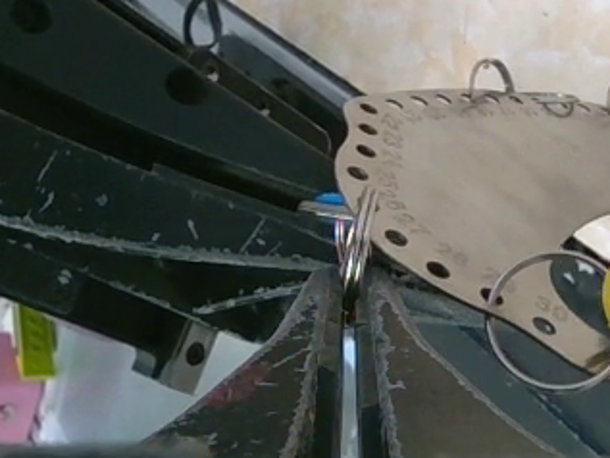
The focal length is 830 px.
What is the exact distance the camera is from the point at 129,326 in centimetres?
21.2

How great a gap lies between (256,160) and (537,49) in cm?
22.2

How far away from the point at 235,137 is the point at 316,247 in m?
0.028

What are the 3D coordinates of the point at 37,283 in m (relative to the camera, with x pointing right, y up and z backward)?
(-0.056, -0.011, -0.183)

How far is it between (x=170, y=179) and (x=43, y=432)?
2.693 ft

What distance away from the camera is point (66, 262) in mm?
181

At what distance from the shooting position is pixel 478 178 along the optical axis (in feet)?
0.550

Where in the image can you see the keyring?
[355, 249]

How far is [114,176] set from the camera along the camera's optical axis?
0.166 metres

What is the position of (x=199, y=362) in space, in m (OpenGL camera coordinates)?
(-0.027, -0.034, -0.221)

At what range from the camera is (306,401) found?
0.292ft

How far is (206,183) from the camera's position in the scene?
0.169 meters

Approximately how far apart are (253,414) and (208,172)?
9.3 cm

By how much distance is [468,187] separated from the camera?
0.545 ft

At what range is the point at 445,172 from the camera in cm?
16.8
